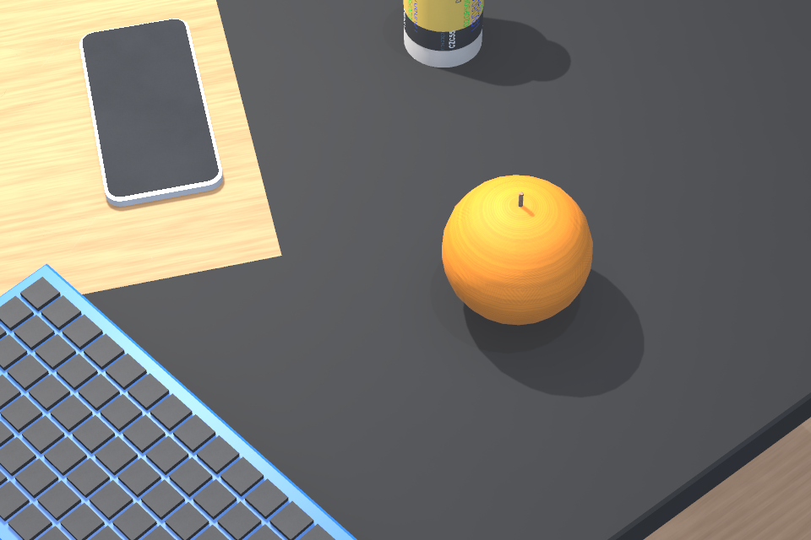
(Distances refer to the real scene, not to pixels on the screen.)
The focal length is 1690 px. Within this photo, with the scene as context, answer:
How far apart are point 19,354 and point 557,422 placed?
0.298m

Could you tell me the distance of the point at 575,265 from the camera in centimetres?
91.6

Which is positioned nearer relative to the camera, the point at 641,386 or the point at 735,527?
the point at 641,386

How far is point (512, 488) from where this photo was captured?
2.936 ft

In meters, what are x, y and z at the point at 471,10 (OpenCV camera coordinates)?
(0.042, -0.163, 1.055)

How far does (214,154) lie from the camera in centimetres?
103.0

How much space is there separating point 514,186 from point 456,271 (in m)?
0.056

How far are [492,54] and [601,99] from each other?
0.079 m

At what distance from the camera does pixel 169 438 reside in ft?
2.936

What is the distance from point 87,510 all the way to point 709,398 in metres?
0.341

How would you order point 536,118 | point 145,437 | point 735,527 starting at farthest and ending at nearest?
point 735,527
point 536,118
point 145,437

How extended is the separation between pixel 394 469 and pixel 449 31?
30.4cm

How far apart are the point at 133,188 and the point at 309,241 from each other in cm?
11.2

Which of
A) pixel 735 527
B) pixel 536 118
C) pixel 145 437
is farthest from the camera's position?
pixel 735 527

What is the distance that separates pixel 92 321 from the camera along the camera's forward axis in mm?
946

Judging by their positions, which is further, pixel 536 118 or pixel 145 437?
pixel 536 118

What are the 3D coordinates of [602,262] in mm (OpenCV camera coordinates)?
(116, -4, 987)

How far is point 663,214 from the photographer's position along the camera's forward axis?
1010 mm

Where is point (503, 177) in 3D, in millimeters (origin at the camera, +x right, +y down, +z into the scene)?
(54, -51, 938)

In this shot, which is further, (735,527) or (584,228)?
(735,527)

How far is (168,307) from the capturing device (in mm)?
969

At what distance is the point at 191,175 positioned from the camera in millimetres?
1020

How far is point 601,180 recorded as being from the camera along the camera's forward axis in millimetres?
1027
